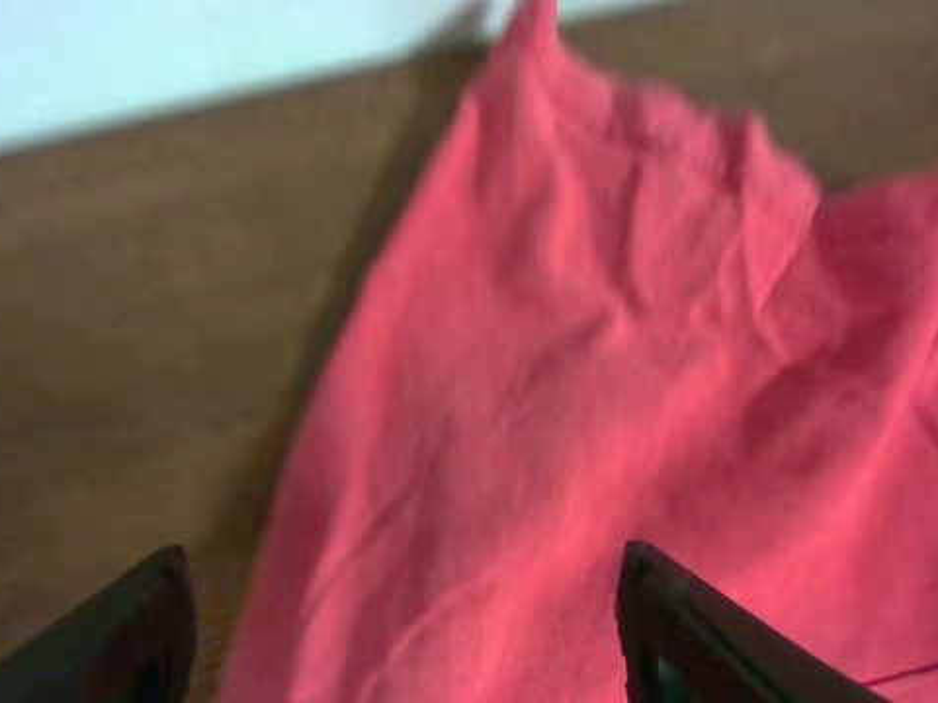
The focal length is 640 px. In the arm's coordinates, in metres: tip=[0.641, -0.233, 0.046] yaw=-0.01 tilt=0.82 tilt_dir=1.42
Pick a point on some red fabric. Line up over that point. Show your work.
Red fabric: at (679, 354)
Spot straight below the gripper: (373, 580)
Offset right in the image: about 0.076 m
Offset up in the image: about 0.056 m
Image right, in the arm's axes = (cos(yaw), sin(yaw)) = (cos(-0.01), sin(-0.01)) = (1.000, -0.010)
Image up, in the arm's axes = (-sin(yaw), cos(yaw)) = (0.010, 1.000)
Move = offset right * image right + offset up * image up = 0.076 * (1.000, -0.010) + 0.056 * (0.010, 1.000) = (0.077, 0.055) m
Target = tip + move = (0.641, -0.233) + (0.077, 0.055) = (0.718, -0.178) m
Length of the move = sqrt(0.077^2 + 0.055^2) = 0.095 m
Lined up before the move (within 0.02 m)? 0.095 >= 0.02, so no
